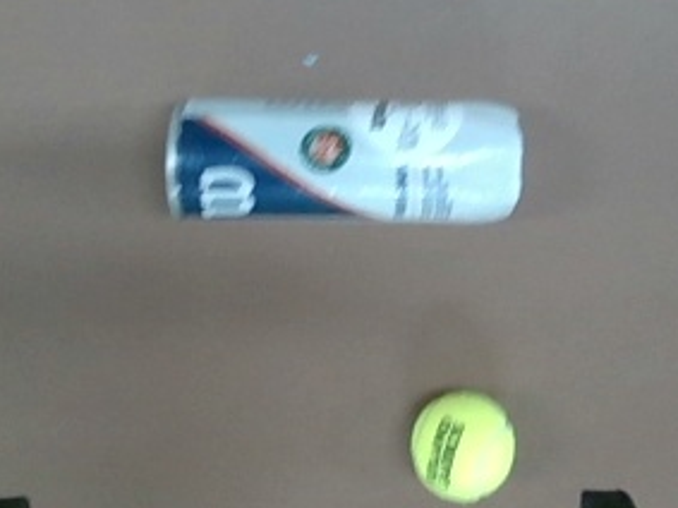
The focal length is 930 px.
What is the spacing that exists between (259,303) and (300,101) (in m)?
0.142

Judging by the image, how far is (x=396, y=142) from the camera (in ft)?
1.788

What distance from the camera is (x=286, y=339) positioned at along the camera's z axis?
652 millimetres

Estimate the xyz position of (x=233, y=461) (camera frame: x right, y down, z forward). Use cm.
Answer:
(-7.4, 14.6, 67.8)

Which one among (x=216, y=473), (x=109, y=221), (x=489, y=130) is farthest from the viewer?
(x=216, y=473)

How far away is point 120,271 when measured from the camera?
2.112ft

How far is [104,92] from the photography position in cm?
61.2

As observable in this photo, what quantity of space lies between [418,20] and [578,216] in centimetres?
17.1

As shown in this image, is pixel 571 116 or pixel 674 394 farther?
pixel 674 394

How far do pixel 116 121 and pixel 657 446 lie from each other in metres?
0.439

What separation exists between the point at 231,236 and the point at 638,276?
279 mm

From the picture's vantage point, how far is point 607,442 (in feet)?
2.174

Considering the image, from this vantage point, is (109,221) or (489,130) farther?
(109,221)

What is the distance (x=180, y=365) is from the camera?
0.660 m

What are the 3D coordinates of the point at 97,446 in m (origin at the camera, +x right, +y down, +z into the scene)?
(-0.171, 0.136, 0.679)

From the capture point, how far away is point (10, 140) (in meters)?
0.622

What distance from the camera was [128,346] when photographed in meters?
0.658

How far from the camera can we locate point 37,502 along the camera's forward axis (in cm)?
69.1

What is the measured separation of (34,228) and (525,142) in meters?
0.337

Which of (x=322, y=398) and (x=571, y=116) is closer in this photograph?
(x=571, y=116)

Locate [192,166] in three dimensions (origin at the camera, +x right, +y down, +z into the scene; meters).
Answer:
(-0.086, -0.052, 0.546)

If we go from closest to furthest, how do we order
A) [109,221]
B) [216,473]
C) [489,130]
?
[489,130], [109,221], [216,473]

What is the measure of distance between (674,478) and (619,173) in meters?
0.226
